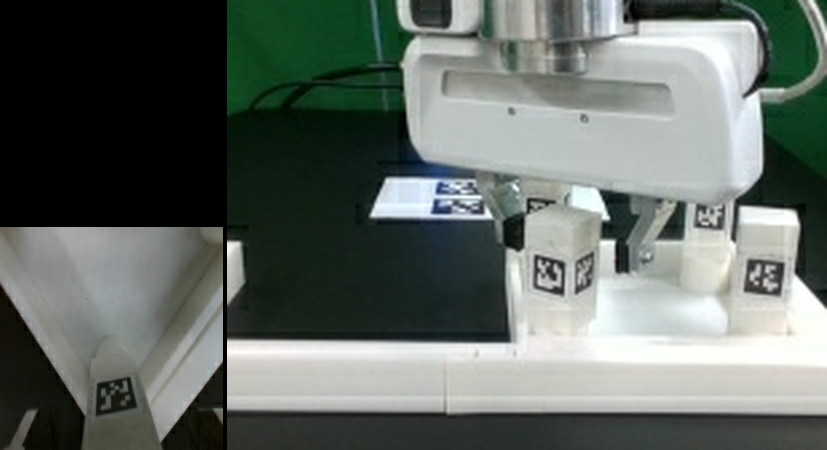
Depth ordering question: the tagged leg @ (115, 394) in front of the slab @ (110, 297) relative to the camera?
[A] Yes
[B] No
A
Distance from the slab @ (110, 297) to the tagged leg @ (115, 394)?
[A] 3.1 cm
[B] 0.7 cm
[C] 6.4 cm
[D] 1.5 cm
C
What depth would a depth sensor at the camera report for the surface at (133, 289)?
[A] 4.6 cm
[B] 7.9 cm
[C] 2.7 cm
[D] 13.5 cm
D
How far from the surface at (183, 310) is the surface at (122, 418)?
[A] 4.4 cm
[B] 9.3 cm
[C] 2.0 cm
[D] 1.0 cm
B
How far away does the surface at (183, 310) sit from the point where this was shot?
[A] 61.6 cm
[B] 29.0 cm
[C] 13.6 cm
C
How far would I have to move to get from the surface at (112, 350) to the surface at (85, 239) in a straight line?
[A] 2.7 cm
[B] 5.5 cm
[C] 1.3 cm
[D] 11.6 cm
B
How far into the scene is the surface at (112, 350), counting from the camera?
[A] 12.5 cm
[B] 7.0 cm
A
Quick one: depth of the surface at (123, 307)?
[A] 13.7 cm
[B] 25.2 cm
A
